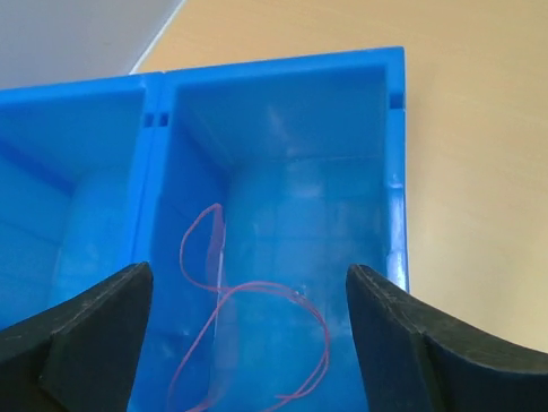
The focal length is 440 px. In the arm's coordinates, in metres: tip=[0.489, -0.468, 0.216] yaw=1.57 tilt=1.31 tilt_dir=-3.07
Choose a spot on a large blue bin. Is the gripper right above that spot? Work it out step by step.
Large blue bin: pixel (83, 180)
Going straight down, the gripper lands at: (321, 347)
Error right in the image: about -0.205 m
Error up in the image: about 0.152 m
Image right, in the arm's axes = (cos(yaw), sin(yaw)) = (cos(1.57), sin(1.57)) = (0.001, 1.000)
Image up, in the arm's axes = (-sin(yaw), cos(yaw)) = (-1.000, 0.001)
Move = error right * image right + error up * image up = -0.205 * (0.001, 1.000) + 0.152 * (-1.000, 0.001) = (-0.152, -0.205) m
New position = tip + move = (0.489, -0.468) + (-0.152, -0.205) = (0.337, -0.673) m
Length of the move = sqrt((-0.152)^2 + (-0.205)^2) = 0.255 m
Lined up (within 0.02 m)? 0.255 >= 0.02, so no
